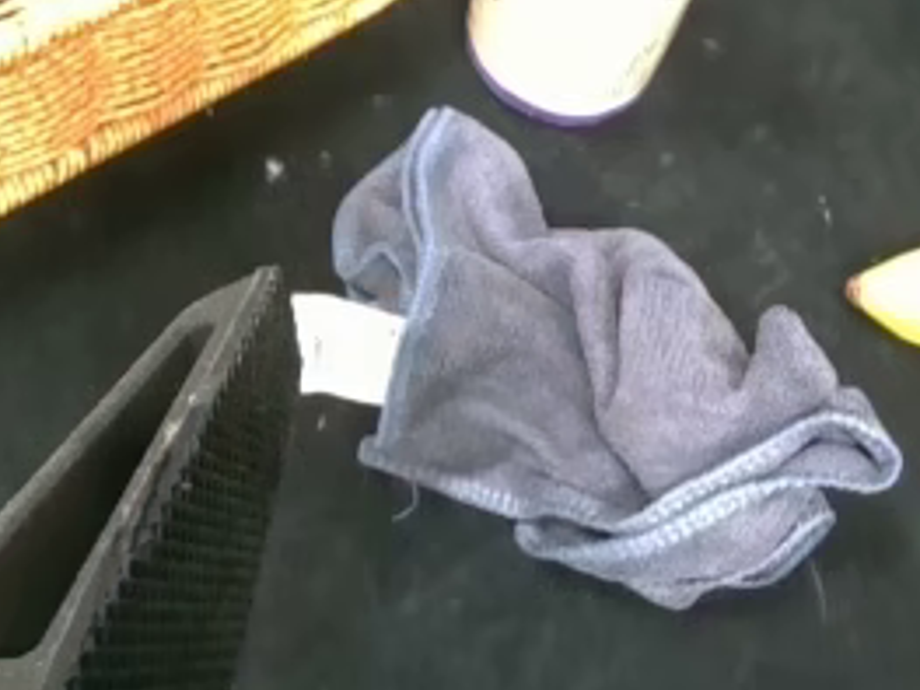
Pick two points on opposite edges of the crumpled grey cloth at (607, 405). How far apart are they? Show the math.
Actual span ≈ 15.6 cm
Edge pixels: (334, 241), (823, 535)
Apparent span = √((823 − 334)² + (535 − 241)²) = 571 px
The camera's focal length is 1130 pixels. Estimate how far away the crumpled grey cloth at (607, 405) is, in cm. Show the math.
Distance from the camera = focal length × actual span ÷ apparent span = 1130 × 15.6 ÷ 571 = 30.9 cm
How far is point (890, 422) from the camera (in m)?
0.354
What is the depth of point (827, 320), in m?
0.361
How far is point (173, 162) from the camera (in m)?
0.328
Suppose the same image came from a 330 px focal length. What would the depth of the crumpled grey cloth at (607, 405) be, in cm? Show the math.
Distance from the camera = focal length × actual span ÷ apparent span = 330 × 15.6 ÷ 571 = 9.0 cm
